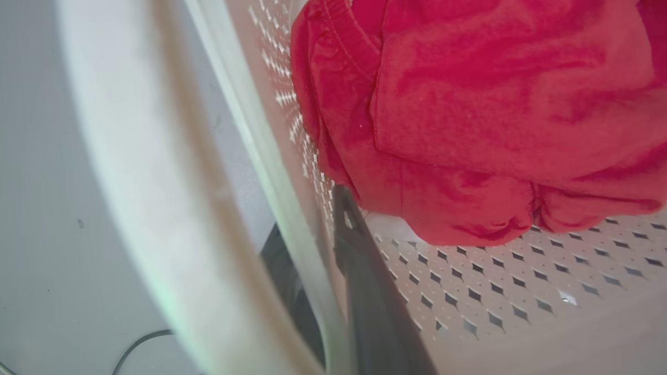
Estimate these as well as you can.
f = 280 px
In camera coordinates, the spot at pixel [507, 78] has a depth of 6 in.
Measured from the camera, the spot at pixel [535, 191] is 7 in away.
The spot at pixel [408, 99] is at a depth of 6 in.
